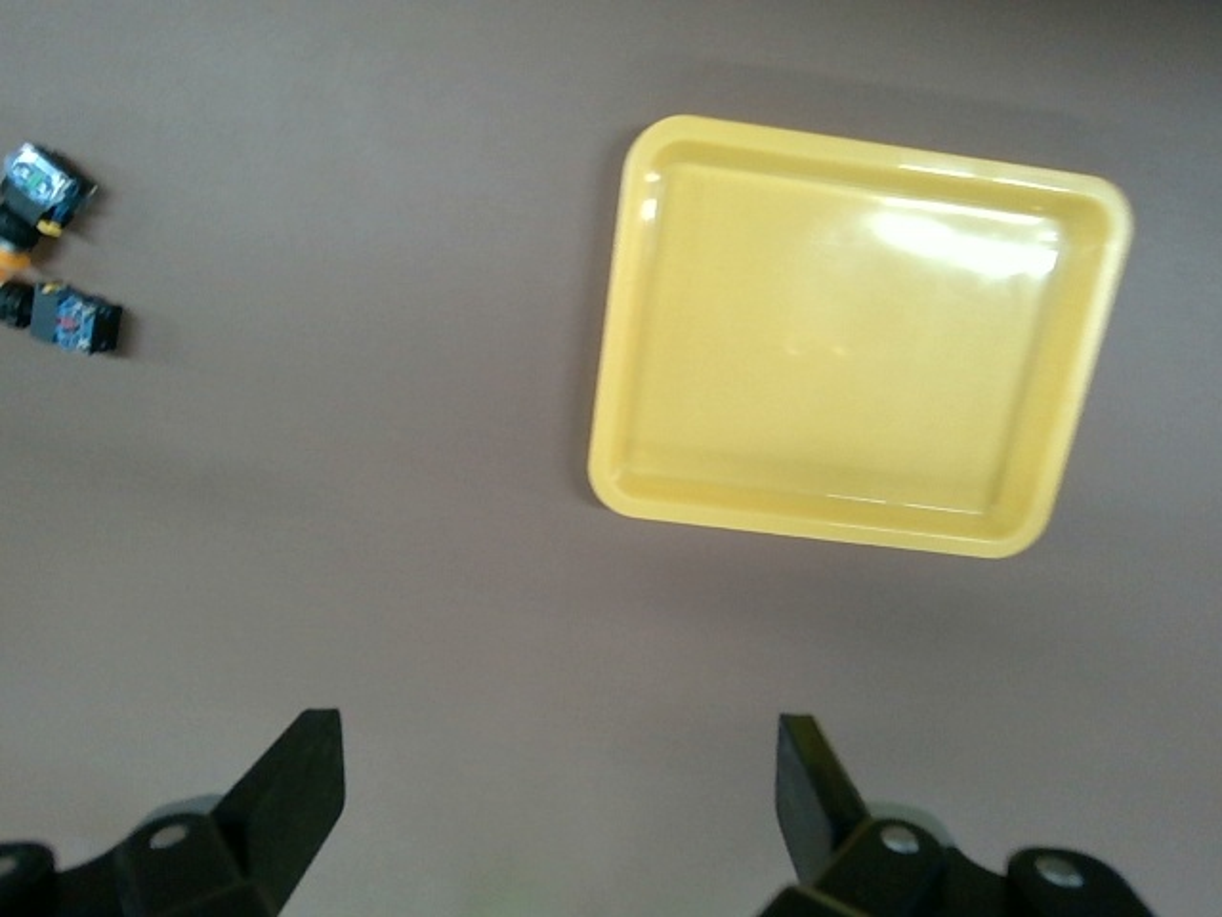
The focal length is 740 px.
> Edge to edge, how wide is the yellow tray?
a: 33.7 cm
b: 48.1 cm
a
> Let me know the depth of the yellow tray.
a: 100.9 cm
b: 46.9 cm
b
